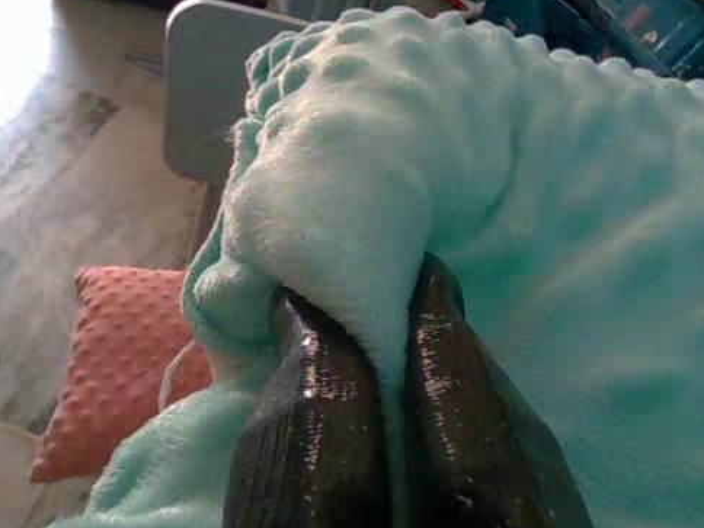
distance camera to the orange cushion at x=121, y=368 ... 58.5 cm.
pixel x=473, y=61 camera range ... 13.7 cm.
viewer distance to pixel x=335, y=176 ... 8.7 cm.
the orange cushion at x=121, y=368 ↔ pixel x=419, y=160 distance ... 55.6 cm.
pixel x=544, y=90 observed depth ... 14.3 cm.
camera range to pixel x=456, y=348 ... 7.0 cm.
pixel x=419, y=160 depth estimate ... 10.0 cm.
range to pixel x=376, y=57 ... 12.7 cm.
